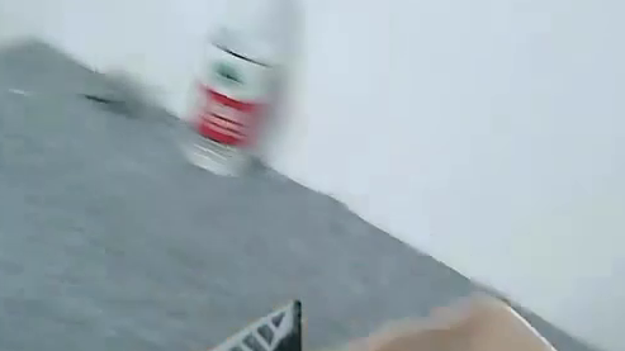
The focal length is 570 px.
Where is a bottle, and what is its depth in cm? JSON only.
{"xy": [245, 53], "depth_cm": 51.4}
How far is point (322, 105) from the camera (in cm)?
55.6
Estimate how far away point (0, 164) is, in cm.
42.6
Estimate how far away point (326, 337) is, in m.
0.461
